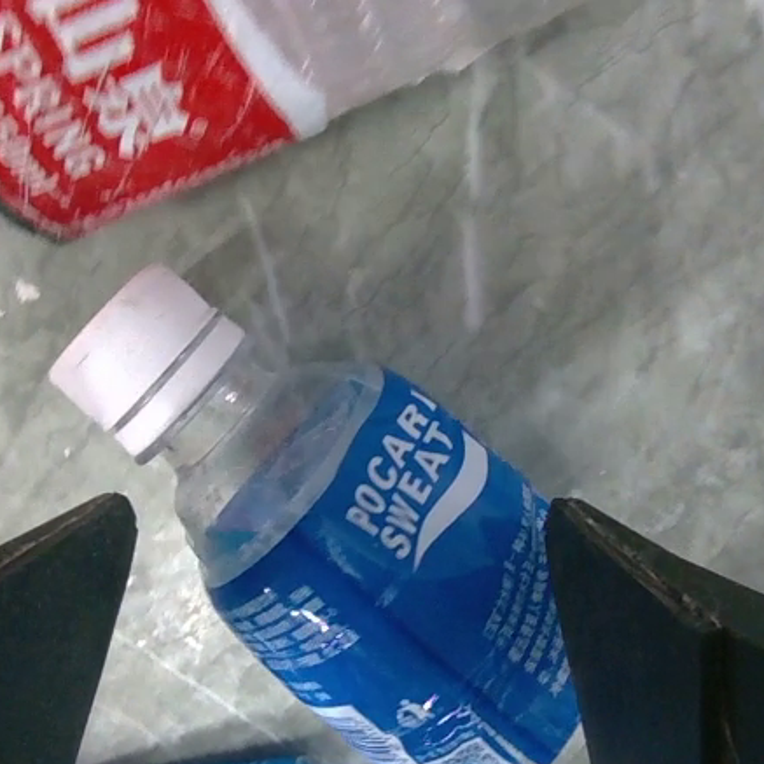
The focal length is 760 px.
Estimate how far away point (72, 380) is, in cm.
13.0
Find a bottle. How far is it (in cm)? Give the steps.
Location: (362, 520)
Endpoints: (262, 663), (470, 434)
Size in the image = √((470 − 262)² + (663 − 434)²) = 309 px
Real size ≈ 5.6 cm
Distance = focal length × real size / size in the image = 760 × 5.6 / 309 = 13.8 cm
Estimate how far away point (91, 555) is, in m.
0.13
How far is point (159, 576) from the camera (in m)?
0.19
